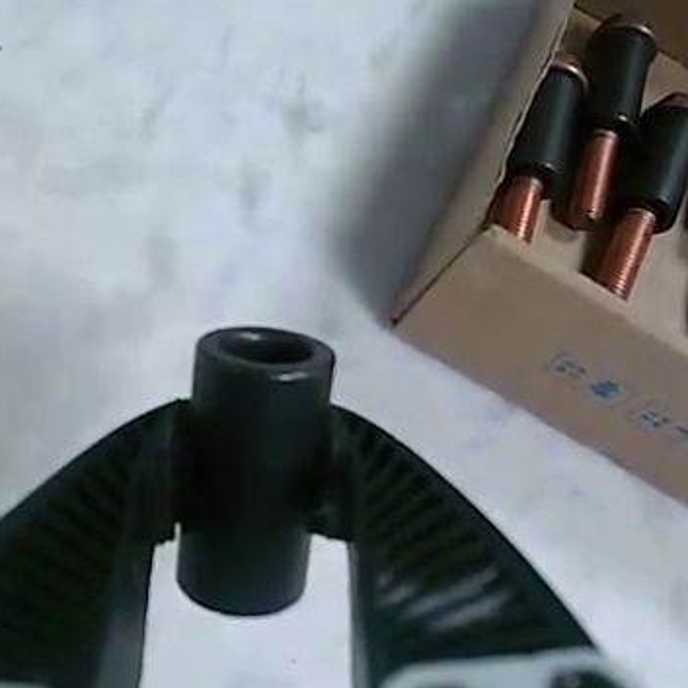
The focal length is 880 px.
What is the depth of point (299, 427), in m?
0.12
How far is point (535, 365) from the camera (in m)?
0.20
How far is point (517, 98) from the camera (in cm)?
22.8
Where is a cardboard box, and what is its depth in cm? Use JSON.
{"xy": [636, 398], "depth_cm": 19.4}
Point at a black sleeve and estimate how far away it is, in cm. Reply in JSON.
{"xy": [252, 478], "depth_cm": 12.1}
